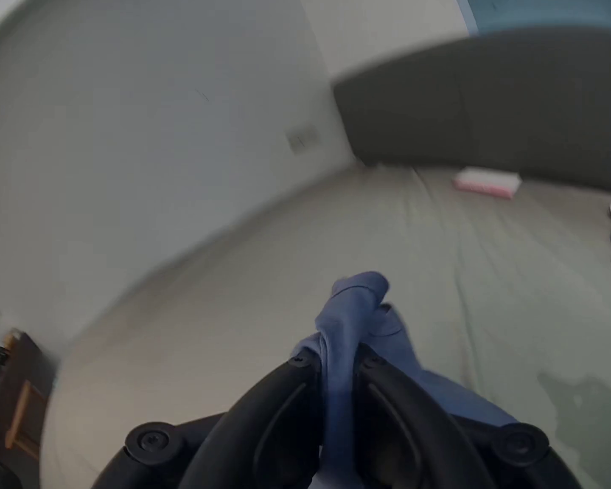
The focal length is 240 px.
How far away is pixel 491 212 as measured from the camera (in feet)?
1.613

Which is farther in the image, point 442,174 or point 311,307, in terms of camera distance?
point 442,174

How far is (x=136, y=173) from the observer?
89.2 centimetres

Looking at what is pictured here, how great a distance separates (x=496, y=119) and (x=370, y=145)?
0.676m

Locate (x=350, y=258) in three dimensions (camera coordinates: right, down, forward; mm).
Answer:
(108, 35, 575)

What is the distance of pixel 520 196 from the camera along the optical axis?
1.589 ft

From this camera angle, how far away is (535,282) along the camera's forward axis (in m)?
0.286

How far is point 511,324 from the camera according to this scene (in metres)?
0.260

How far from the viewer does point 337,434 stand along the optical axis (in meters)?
0.078

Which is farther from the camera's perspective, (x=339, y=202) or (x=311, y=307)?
(x=339, y=202)

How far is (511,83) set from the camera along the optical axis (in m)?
0.405

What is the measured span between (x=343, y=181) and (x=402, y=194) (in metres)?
0.390

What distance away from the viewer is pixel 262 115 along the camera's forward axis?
1064 millimetres

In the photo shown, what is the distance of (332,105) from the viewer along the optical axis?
1188mm

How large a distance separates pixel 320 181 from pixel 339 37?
0.774 metres

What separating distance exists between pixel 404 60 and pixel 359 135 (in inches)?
19.93

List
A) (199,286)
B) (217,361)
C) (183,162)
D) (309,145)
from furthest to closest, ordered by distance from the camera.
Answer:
(309,145)
(183,162)
(199,286)
(217,361)

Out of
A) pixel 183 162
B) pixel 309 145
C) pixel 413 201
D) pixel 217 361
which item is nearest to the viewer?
pixel 217 361

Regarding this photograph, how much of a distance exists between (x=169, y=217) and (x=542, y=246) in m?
1.322

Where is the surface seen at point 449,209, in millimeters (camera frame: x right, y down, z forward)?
(393, -96, 577)

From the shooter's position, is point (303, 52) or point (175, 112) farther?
point (303, 52)

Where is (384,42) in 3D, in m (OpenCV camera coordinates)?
(0.301, -0.855, 0.741)

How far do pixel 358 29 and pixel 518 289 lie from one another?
46.48 inches
